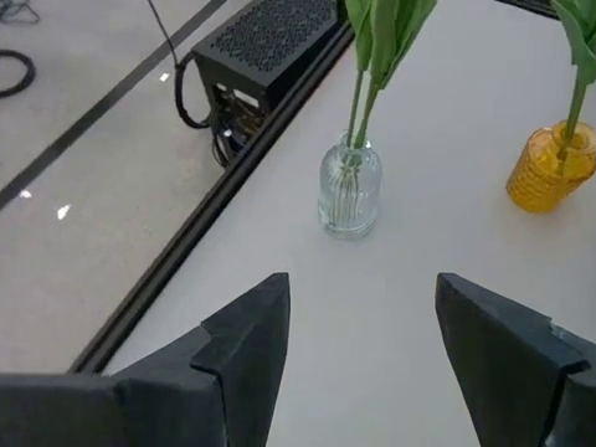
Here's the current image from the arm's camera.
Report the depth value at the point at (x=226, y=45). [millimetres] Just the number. 1033
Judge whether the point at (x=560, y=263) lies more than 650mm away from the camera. No
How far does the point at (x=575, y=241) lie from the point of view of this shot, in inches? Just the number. 16.6
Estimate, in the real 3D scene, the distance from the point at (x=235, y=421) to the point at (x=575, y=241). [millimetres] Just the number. 482
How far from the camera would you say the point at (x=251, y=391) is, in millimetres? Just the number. 70
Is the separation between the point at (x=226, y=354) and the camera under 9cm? Yes
